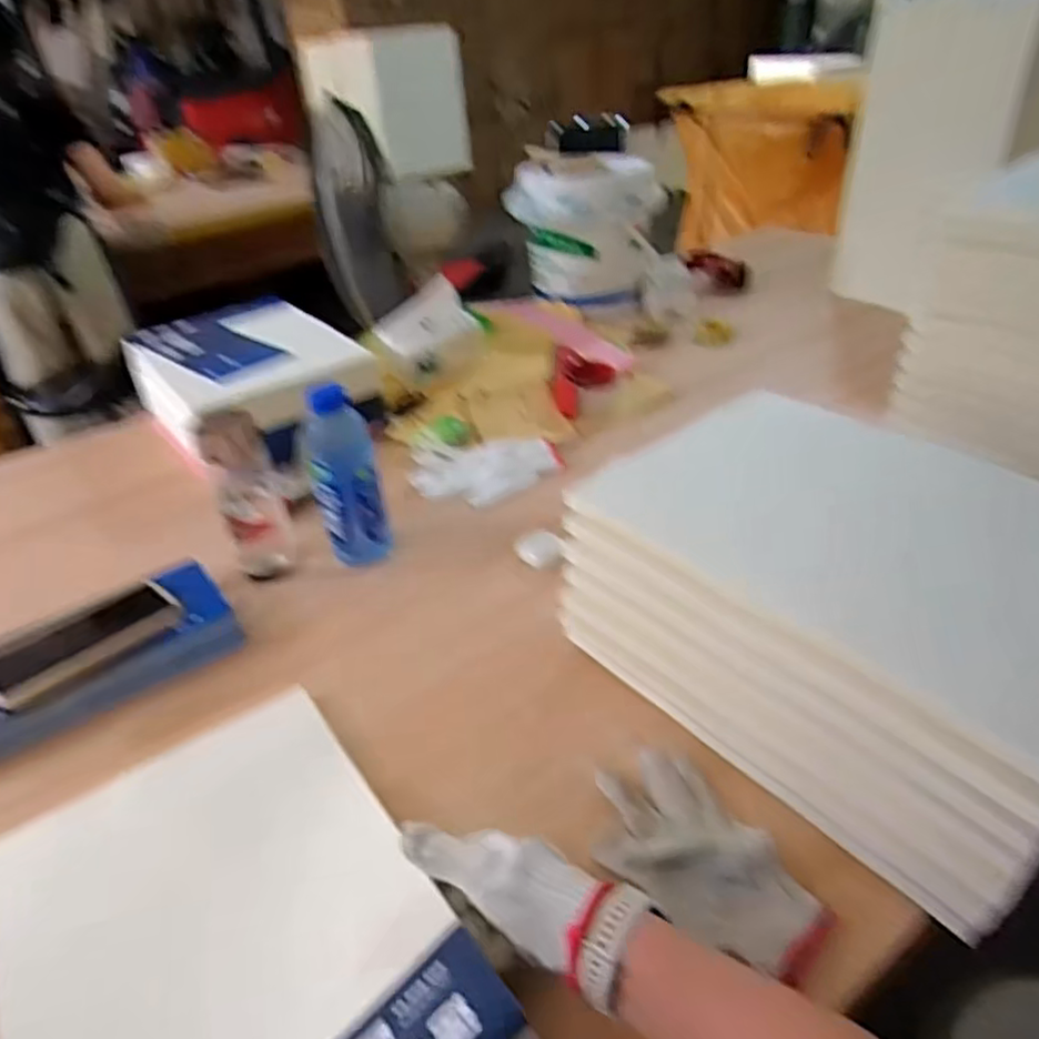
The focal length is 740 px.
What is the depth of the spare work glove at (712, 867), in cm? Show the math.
Edges: (595, 776), (818, 953)
True size: about 19.7 cm
Size in the image = sqrt((818 - 595)^2 + (953 - 776)^2) = 285 px
Depth = focal length * true size / size in the image = 740 * 19.7 / 285 = 51.2 cm
